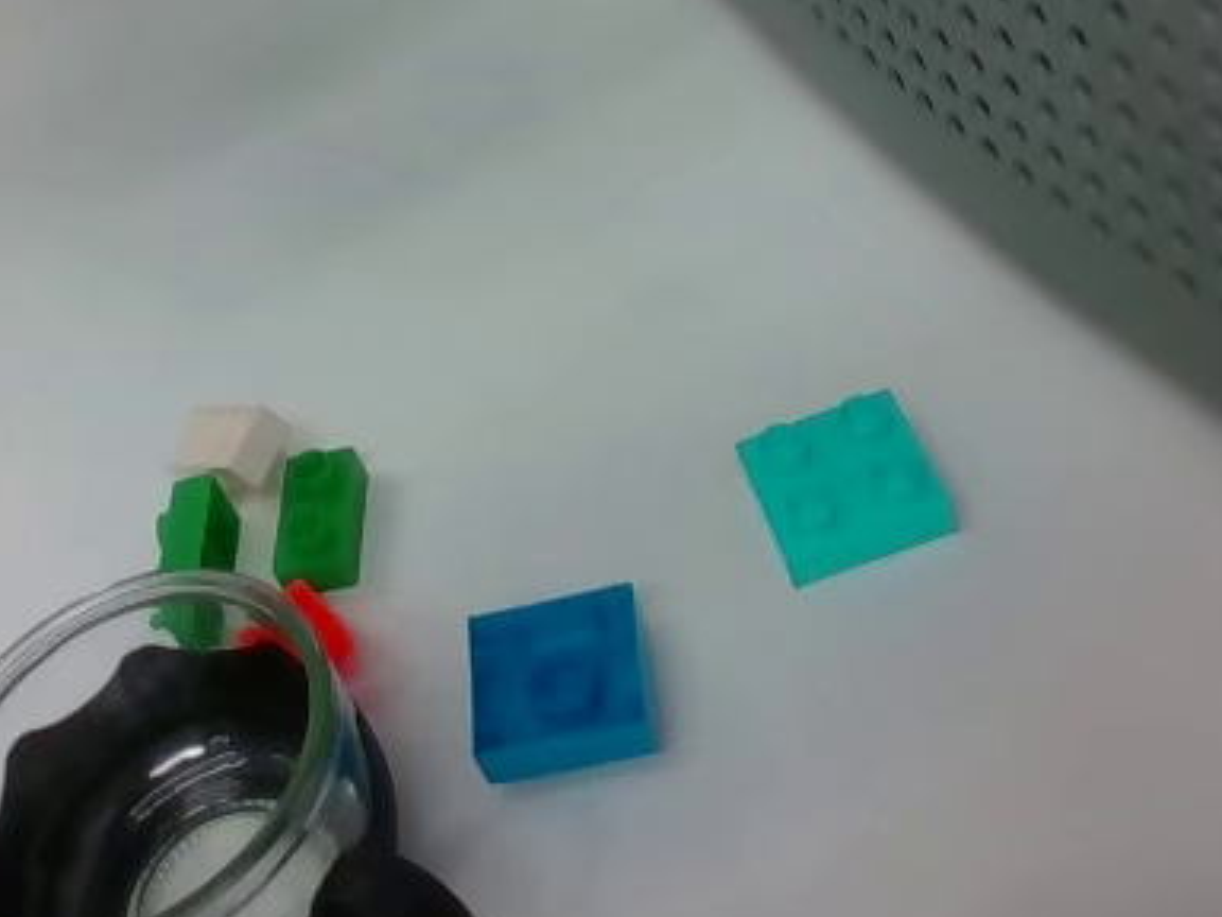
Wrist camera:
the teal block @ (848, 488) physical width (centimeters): 3.1
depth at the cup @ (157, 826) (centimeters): 36.2
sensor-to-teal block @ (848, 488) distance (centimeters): 36.0
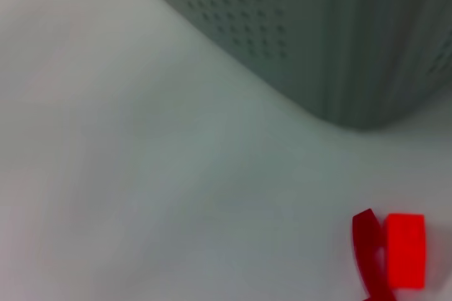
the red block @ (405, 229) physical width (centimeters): 1.7
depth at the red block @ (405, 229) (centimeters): 22.8
